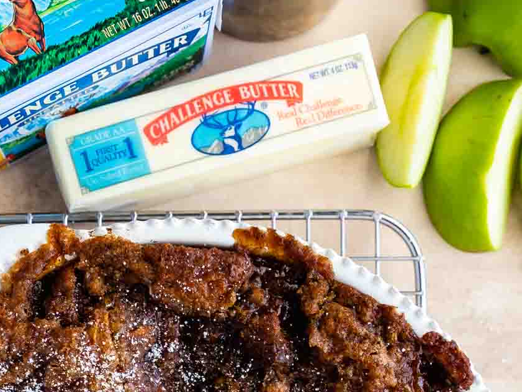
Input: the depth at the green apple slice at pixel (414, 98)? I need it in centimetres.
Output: 55.9 cm
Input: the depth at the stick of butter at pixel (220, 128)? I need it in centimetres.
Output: 53.8 cm
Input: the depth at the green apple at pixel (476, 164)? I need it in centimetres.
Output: 56.1 cm
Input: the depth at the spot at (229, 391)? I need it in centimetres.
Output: 46.8 cm
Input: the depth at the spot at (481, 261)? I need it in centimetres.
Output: 58.4 cm
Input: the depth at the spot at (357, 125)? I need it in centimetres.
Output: 54.2 cm
